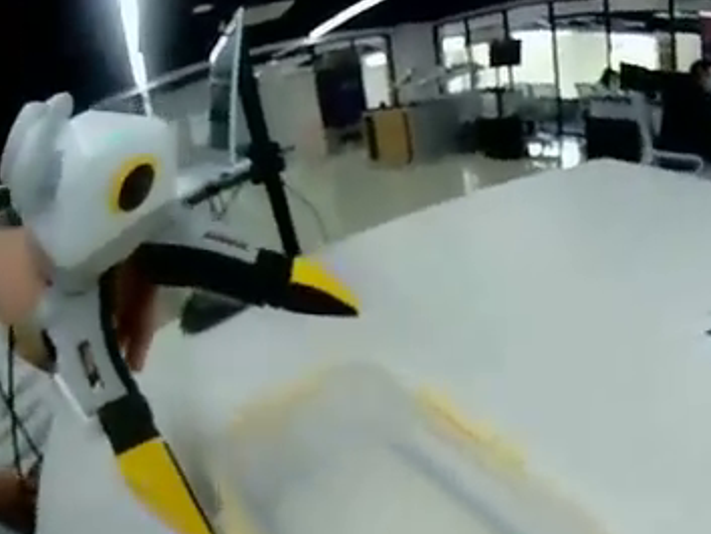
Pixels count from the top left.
Quick one: depth of the spot at (671, 357)? Tell me briefly. Somewhere near 10.3 inches.
How far from the camera would you say the spot at (268, 252) is? Tell me briefly. Estimated at 9.9 inches.
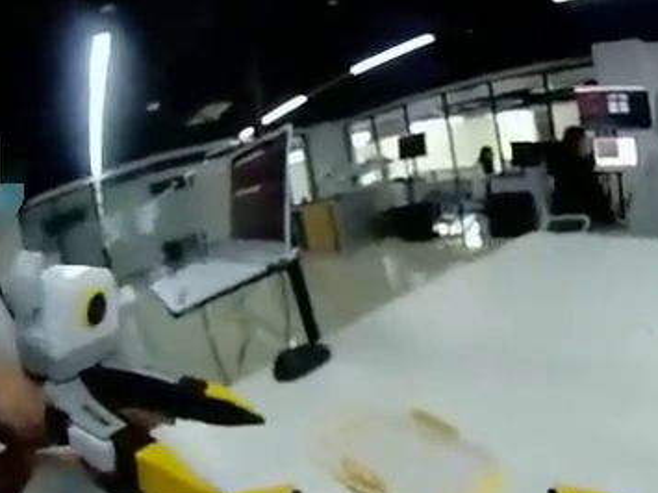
Quick one: depth of the spot at (379, 243)? Tell me briefly. Somewhere near 204.3 inches.
How far from the camera would you say the spot at (594, 180) is? Tell me briefly. Estimated at 97.8 inches.
